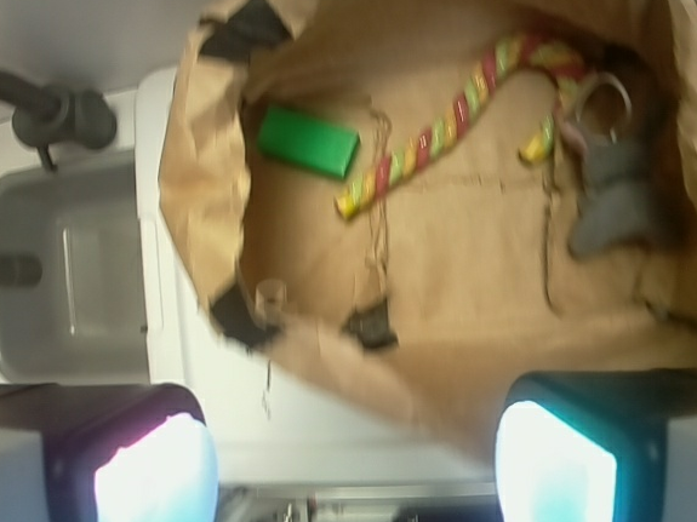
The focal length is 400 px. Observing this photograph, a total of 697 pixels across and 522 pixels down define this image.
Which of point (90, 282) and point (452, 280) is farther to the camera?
point (90, 282)

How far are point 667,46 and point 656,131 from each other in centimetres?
6.6

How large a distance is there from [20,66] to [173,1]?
13.0cm

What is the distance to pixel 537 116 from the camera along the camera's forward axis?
248 millimetres

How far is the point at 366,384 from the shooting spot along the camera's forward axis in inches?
5.37

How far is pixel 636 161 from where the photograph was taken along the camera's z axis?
21.0 cm

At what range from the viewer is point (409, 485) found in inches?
9.94

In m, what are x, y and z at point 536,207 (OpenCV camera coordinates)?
(0.117, -0.033, 0.248)

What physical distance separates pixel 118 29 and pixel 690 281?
360mm

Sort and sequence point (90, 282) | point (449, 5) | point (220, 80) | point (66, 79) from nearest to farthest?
point (220, 80)
point (449, 5)
point (66, 79)
point (90, 282)

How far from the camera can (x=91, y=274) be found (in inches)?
13.29

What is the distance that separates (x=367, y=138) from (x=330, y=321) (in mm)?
121

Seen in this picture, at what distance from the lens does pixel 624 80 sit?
21.7 cm

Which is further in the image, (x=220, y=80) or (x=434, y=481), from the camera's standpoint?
(x=434, y=481)

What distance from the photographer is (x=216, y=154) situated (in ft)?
0.542

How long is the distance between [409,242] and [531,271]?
0.254ft

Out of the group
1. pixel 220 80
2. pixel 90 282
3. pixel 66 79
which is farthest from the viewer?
pixel 90 282

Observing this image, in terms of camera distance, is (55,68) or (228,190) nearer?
(228,190)

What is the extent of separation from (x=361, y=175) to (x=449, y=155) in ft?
0.186

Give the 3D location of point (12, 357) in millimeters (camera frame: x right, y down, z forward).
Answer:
(-291, 84, 318)

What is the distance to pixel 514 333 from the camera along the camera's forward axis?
9.61 inches

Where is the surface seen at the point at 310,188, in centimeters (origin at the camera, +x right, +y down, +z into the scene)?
(-2.5, -4.8, 26.3)

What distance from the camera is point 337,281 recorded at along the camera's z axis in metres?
0.259
